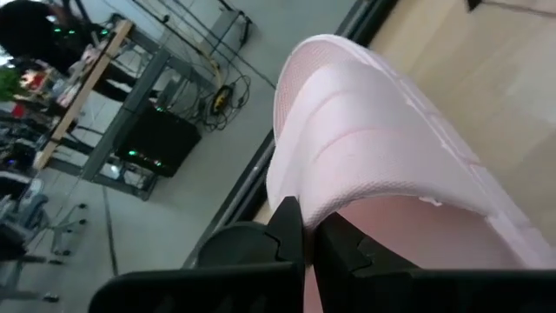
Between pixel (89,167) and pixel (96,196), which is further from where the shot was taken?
Pixel (96,196).
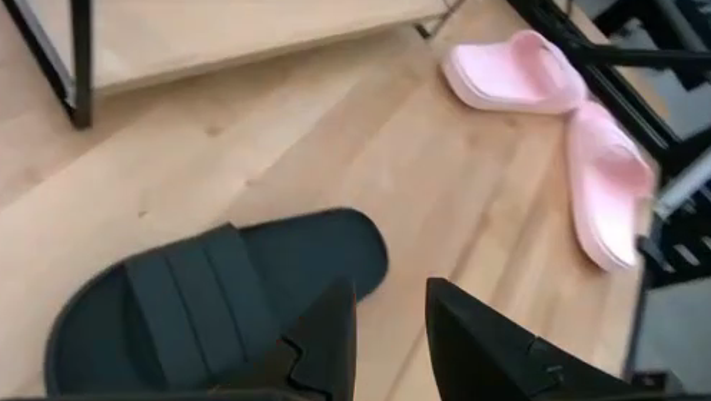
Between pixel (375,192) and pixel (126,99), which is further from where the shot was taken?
Pixel (375,192).
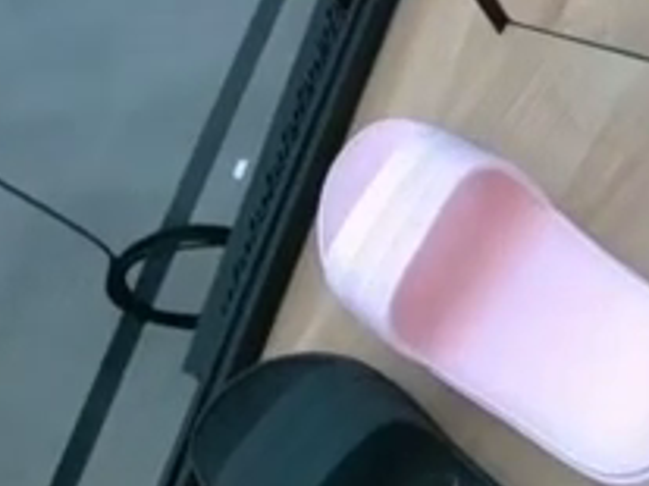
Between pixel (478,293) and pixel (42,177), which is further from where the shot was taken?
Pixel (42,177).
